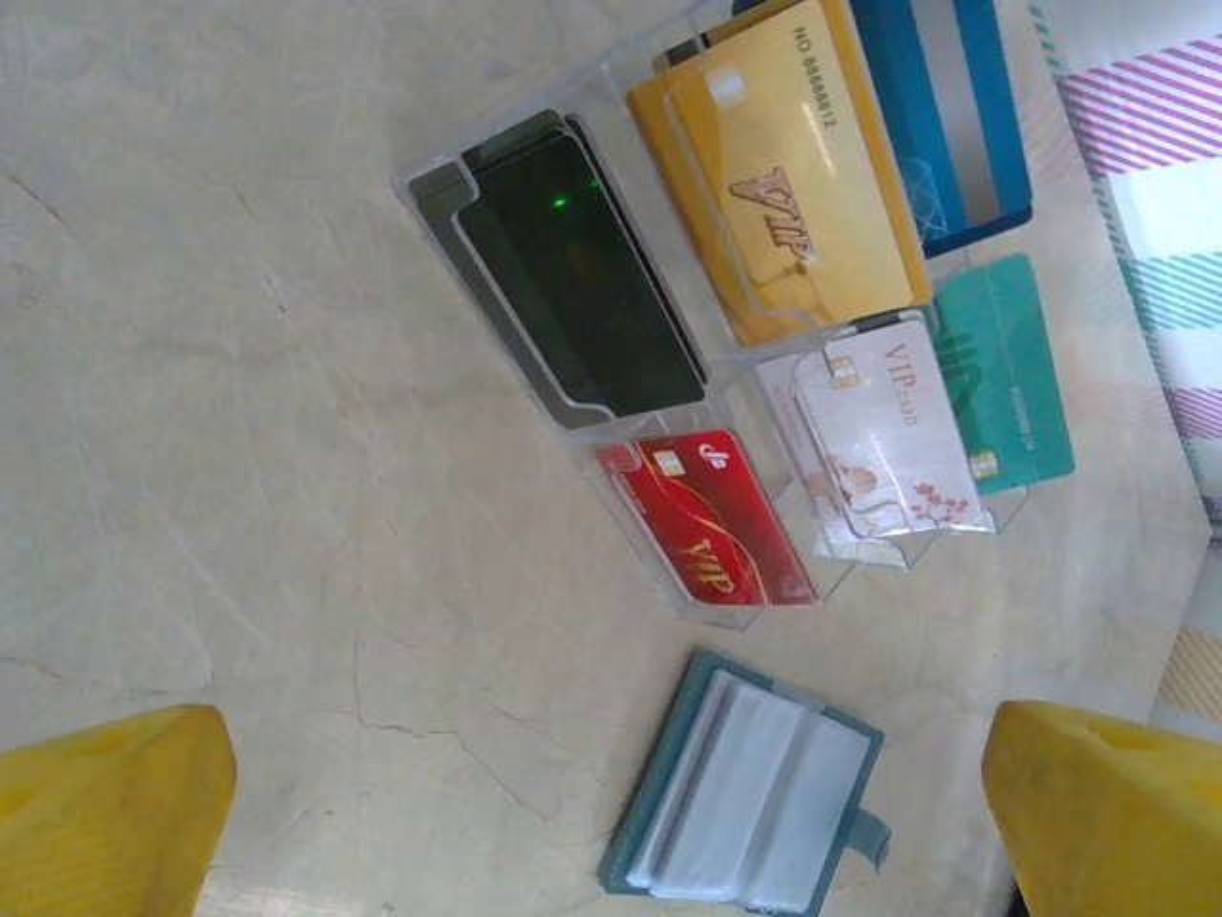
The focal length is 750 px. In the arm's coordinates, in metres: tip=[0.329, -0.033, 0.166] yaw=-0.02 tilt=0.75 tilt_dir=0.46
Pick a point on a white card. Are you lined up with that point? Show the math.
White card: pixel (888, 430)
Going straight down, the gripper lands at: (264, 536)
Gap right in the picture: about 0.174 m
Gap up in the picture: about 0.022 m
Picture right, in the arm's axes = (cos(yaw), sin(yaw)) = (cos(-0.02), sin(-0.02)) = (1.000, -0.020)
Picture up, in the arm's axes = (-sin(yaw), cos(yaw)) = (0.020, 1.000)
Move = gap right * picture right + gap up * picture up = 0.174 * (1.000, -0.020) + 0.022 * (0.020, 1.000) = (0.174, 0.019) m
Goal = tip + move = (0.329, -0.033) + (0.174, 0.019) = (0.503, -0.014) m
Distance to move = sqrt(0.174^2 + 0.019^2) = 0.175 m
Lined up (within 0.02 m)? 0.175 >= 0.02, so no
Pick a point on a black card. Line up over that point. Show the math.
Black card: pixel (583, 268)
Going straight down, the gripper lands at: (264, 536)
Gap right in the picture: about 0.077 m
Gap up in the picture: about 0.073 m
Picture right, in the arm's axes = (cos(yaw), sin(yaw)) = (cos(-0.02), sin(-0.02)) = (1.000, -0.020)
Picture up, in the arm's axes = (-sin(yaw), cos(yaw)) = (0.020, 1.000)
Move = gap right * picture right + gap up * picture up = 0.077 * (1.000, -0.020) + 0.073 * (0.020, 1.000) = (0.078, 0.071) m
Goal = tip + move = (0.329, -0.033) + (0.078, 0.071) = (0.407, 0.038) m
Distance to move = sqrt(0.078^2 + 0.071^2) = 0.105 m
Lined up before moving (within 0.02 m)? 0.105 >= 0.02, so no
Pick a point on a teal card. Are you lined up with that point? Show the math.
Teal card: pixel (1003, 373)
Going straight down, the gripper lands at: (264, 536)
Gap right in the picture: about 0.199 m
Gap up in the picture: about 0.041 m
Picture right, in the arm's axes = (cos(yaw), sin(yaw)) = (cos(-0.02), sin(-0.02)) = (1.000, -0.020)
Picture up, in the arm's axes = (-sin(yaw), cos(yaw)) = (0.020, 1.000)
Move = gap right * picture right + gap up * picture up = 0.199 * (1.000, -0.020) + 0.041 * (0.020, 1.000) = (0.200, 0.037) m
Goal = tip + move = (0.329, -0.033) + (0.200, 0.037) = (0.529, 0.004) m
Distance to move = sqrt(0.200^2 + 0.037^2) = 0.203 m
Lined up (within 0.02 m)? 0.203 >= 0.02, so no
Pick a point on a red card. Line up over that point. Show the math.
Red card: pixel (716, 516)
Going straight down, the gripper lands at: (264, 536)
Gap right in the picture: about 0.139 m
Gap up in the picture: about -0.008 m (measured parallel to the ground, though from here the point appears above the landing spot)
Picture right, in the arm's axes = (cos(yaw), sin(yaw)) = (cos(-0.02), sin(-0.02)) = (1.000, -0.020)
Picture up, in the arm's axes = (-sin(yaw), cos(yaw)) = (0.020, 1.000)
Move = gap right * picture right + gap up * picture up = 0.139 * (1.000, -0.020) + (-0.008) * (0.020, 1.000) = (0.139, -0.011) m
Goal = tip + move = (0.329, -0.033) + (0.139, -0.011) = (0.468, -0.044) m
Distance to move = sqrt(0.139^2 + (-0.011)^2) = 0.139 m
Lined up before moving (within 0.02 m)? 0.139 >= 0.02, so no
